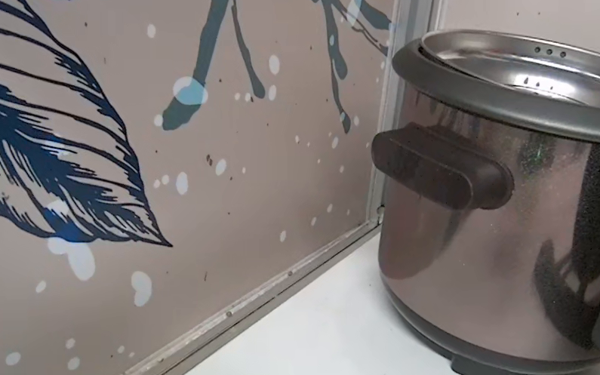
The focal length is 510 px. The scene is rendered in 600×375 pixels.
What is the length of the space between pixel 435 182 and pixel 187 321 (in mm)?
247

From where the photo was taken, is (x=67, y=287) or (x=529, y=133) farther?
(x=67, y=287)

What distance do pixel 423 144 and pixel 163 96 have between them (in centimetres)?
17.3

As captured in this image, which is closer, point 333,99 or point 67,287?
point 67,287

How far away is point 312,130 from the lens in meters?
0.490

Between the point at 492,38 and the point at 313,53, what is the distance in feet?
0.496

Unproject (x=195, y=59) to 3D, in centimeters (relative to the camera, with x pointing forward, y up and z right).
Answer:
(36.2, 7.7, -6.7)

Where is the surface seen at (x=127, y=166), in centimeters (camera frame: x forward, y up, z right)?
(33.8, 1.0, -10.8)

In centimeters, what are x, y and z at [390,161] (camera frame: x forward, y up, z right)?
(28.9, 1.2, 5.3)

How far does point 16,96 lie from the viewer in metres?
0.275

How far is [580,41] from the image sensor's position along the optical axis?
48.8 centimetres

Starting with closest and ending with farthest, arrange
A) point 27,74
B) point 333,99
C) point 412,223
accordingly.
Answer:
point 27,74 < point 412,223 < point 333,99

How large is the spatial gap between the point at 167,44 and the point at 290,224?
0.211m

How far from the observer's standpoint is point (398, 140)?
0.286 m

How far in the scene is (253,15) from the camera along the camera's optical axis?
39.6cm

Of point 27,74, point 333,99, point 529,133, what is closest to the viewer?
point 529,133

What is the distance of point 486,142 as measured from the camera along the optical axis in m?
0.263

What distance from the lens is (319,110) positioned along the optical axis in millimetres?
490

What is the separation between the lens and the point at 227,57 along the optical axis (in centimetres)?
38.5

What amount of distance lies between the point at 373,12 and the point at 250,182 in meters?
0.210

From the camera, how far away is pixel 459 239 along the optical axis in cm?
28.6

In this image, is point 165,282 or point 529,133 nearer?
point 529,133

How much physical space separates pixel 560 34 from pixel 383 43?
173 millimetres
